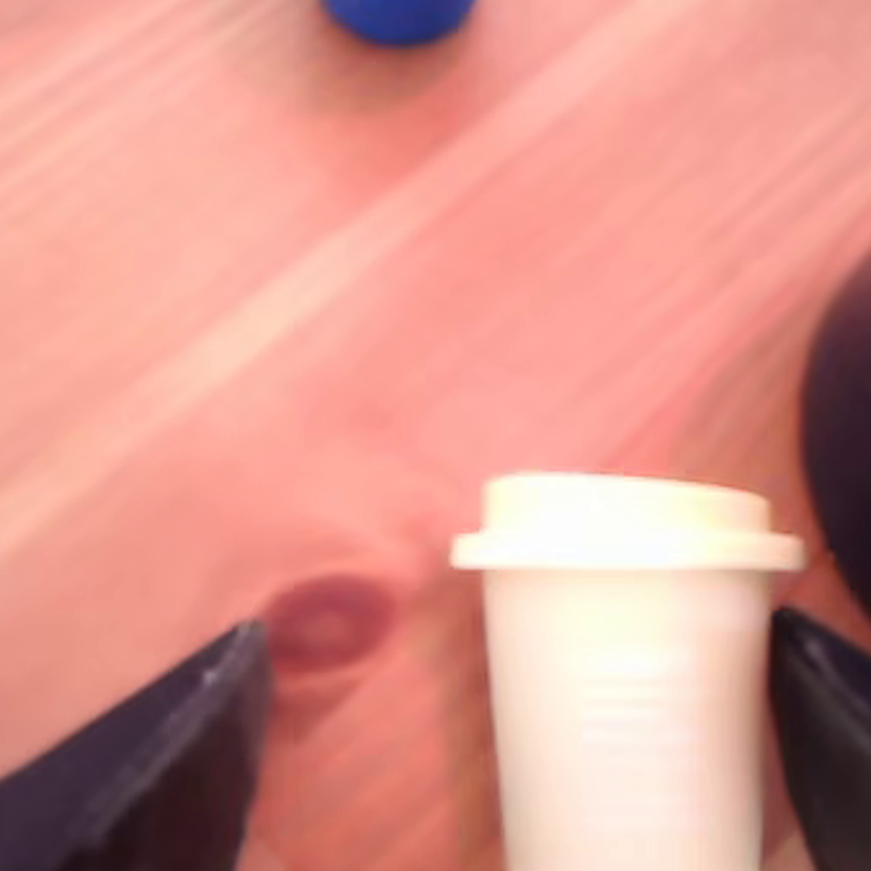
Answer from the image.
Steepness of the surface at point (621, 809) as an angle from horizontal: 24 deg
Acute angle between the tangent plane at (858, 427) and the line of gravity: 0 deg
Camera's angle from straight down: 18 deg
